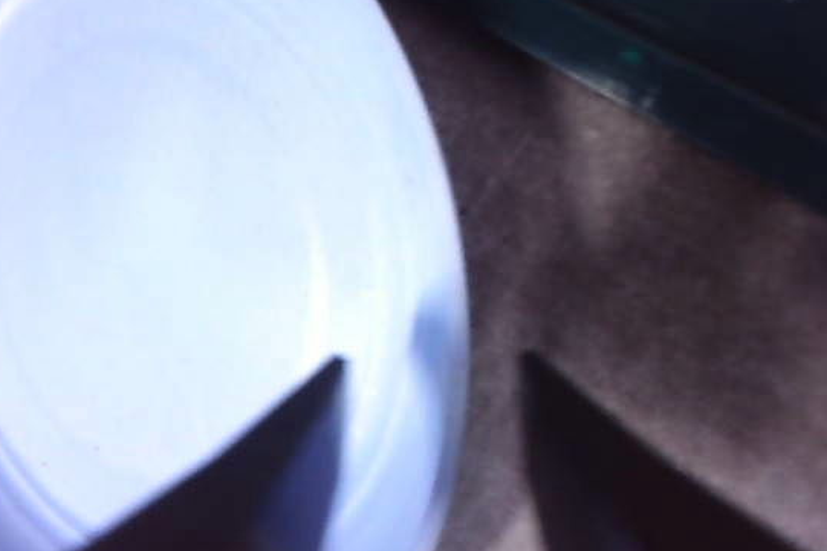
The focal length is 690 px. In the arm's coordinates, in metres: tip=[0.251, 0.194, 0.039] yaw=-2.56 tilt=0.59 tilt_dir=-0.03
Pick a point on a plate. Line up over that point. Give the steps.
Plate: at (191, 199)
Going straight down, the gripper lands at: (436, 374)
Error right in the image ≈ -0.053 m
Error up in the image ≈ 0.030 m
Image right, in the arm's axes = (cos(yaw), sin(yaw)) = (cos(-2.56), sin(-2.56)) = (-0.836, -0.549)
Image up, in the arm's axes = (-sin(yaw), cos(yaw)) = (0.549, -0.836)
Move = error right × image right + error up × image up = -0.053 × (-0.836, -0.549) + 0.030 × (0.549, -0.836) = (0.061, 0.004) m
Target = tip + move = (0.251, 0.194) + (0.061, 0.004) = (0.312, 0.198) m
Distance to move = √(0.061² + 0.004²) = 0.061 m
Already lined up (within 0.02 m)? 0.061 ≥ 0.02, so no
